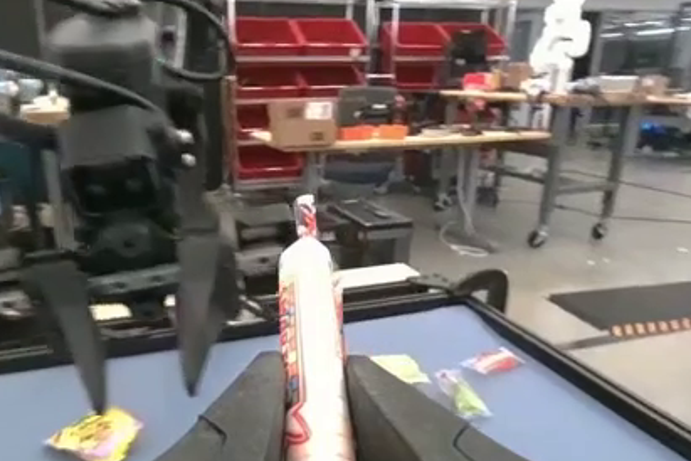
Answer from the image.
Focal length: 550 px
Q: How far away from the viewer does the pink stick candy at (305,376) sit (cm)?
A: 9.8
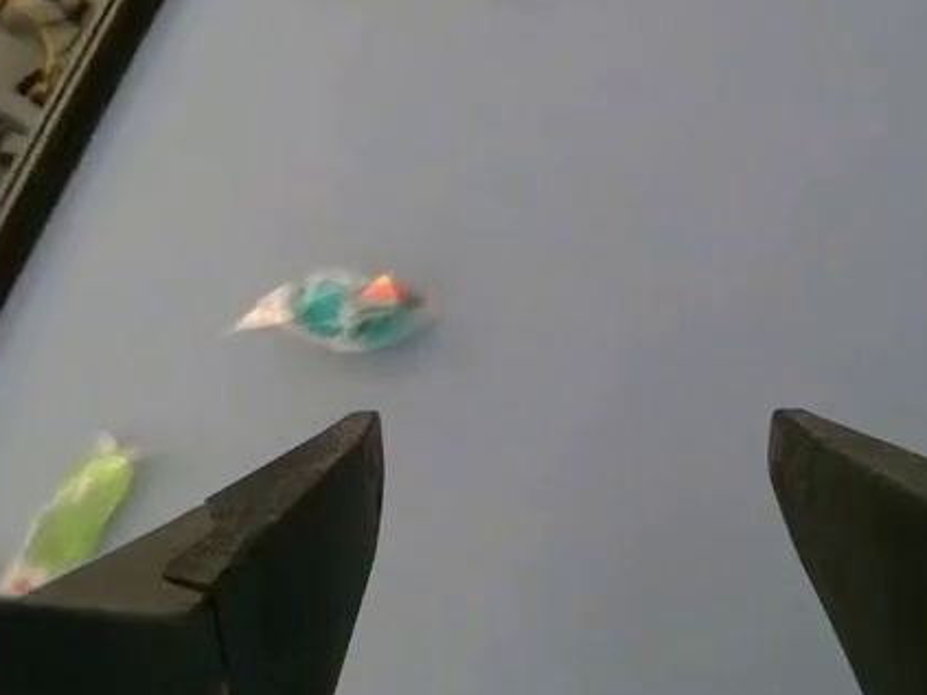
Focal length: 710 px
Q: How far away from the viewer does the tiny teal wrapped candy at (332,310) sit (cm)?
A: 23.1
